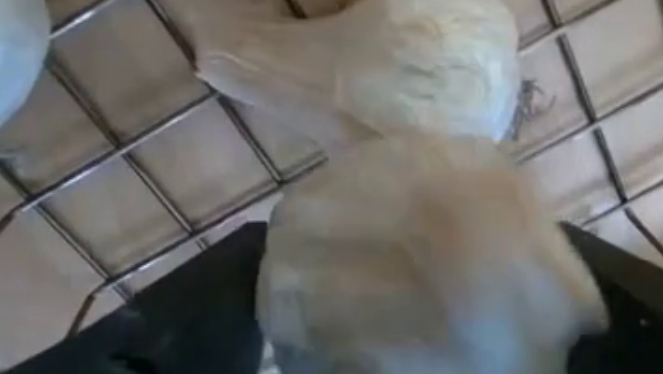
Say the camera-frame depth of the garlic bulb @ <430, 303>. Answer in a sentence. The estimated depth of the garlic bulb @ <430, 303> from the camera is 0.084 metres.
